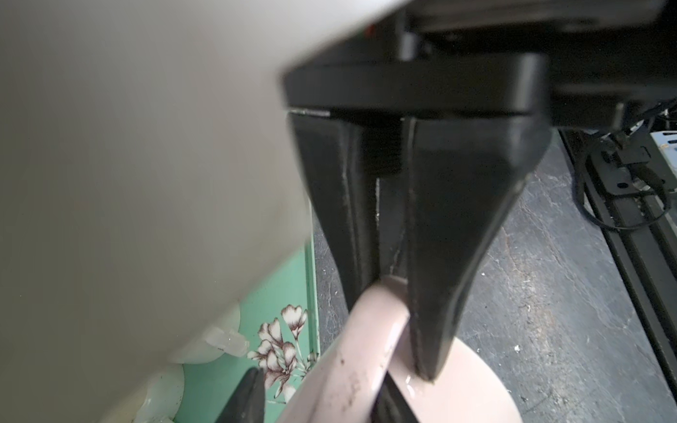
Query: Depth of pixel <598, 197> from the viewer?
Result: 376 millimetres
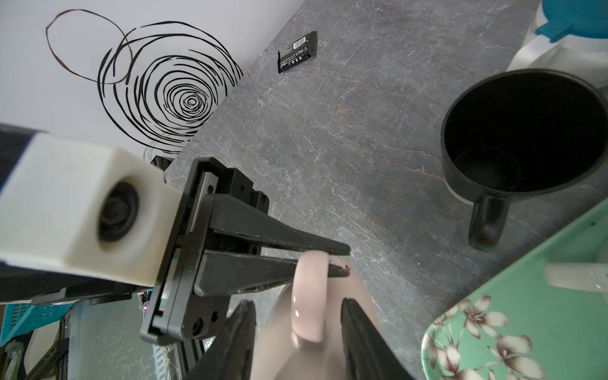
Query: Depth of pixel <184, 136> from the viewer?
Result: 603 millimetres
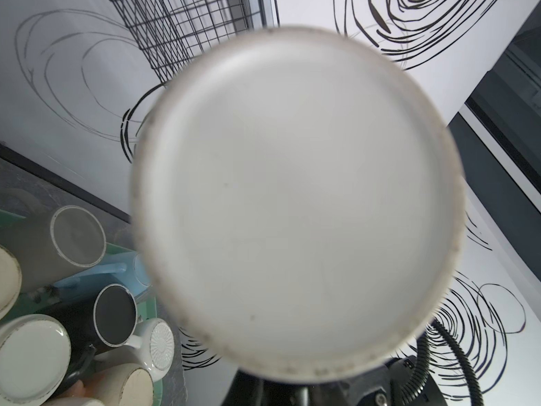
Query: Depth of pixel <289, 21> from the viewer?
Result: 345 millimetres
